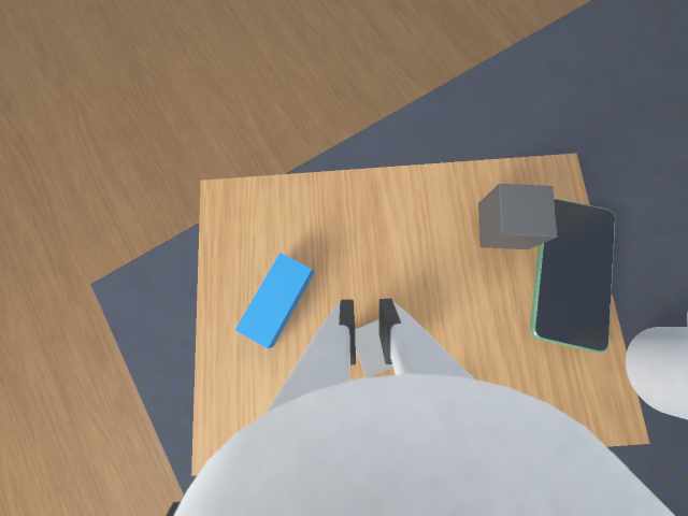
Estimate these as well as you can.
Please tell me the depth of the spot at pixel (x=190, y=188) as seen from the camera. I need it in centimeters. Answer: 134.9 cm
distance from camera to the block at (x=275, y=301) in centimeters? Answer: 29.6 cm
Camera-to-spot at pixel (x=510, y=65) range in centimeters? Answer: 37.6 cm
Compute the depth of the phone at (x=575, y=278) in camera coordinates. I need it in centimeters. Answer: 31.1 cm
